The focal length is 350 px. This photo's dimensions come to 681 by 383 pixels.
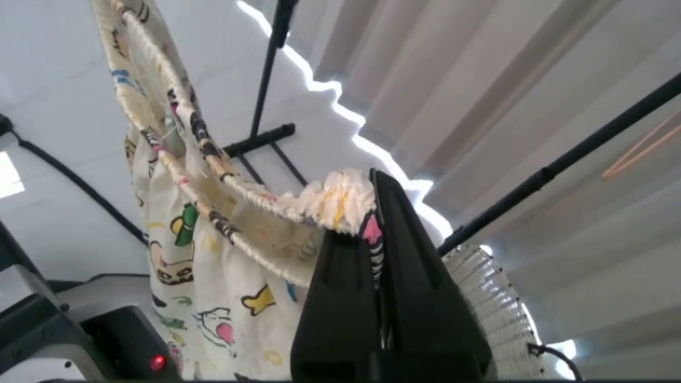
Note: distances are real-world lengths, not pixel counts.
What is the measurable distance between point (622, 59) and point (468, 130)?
0.463 m

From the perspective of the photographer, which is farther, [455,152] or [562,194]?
[455,152]

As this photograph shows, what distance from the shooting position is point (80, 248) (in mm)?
936

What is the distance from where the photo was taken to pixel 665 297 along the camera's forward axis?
0.981 metres

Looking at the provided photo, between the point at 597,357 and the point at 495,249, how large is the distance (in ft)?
1.584

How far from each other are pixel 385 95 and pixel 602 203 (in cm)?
83.1

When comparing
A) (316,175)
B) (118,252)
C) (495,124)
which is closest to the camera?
(118,252)

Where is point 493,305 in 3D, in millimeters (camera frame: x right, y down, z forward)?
(368, 275, 846)

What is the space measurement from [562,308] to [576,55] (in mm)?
843

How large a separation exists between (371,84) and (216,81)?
64.5cm

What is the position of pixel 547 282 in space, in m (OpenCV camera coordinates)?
(0.732, 0.321, 1.242)

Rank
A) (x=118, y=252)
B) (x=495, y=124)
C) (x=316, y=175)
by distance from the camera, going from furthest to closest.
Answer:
1. (x=316, y=175)
2. (x=495, y=124)
3. (x=118, y=252)

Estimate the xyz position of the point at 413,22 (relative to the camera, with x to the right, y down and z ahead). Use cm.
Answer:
(25.6, -59.4, 122.9)

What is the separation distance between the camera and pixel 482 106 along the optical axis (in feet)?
3.777

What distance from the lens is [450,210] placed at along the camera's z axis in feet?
4.678

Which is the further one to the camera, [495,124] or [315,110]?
[315,110]

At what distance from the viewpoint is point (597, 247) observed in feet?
3.469

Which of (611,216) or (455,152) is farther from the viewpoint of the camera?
(455,152)

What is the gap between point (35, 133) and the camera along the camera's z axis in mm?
1064

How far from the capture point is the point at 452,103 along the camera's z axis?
1228 mm

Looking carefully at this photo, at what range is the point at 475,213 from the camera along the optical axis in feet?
4.405

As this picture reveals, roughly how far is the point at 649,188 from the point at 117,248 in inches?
56.17

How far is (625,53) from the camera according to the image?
0.834m
